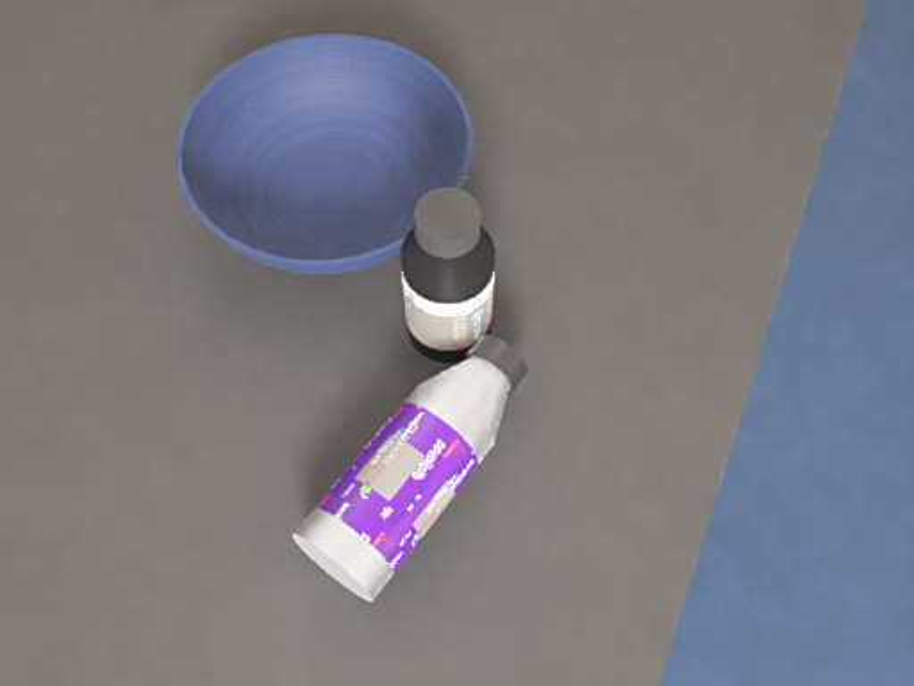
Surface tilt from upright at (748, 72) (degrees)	90 degrees
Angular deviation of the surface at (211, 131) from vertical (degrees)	28 degrees
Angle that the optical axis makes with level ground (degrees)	62 degrees
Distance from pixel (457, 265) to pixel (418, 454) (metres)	0.088 metres
